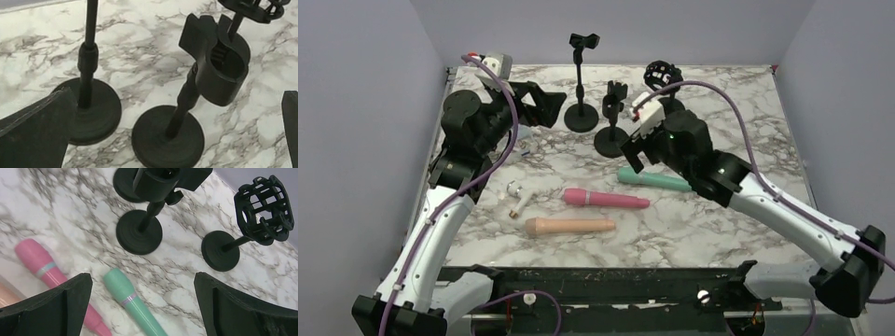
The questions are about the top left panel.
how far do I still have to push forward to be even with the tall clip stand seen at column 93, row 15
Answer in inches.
Approximately 7.8 in.
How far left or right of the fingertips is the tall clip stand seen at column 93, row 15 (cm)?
Left 10.3 cm.
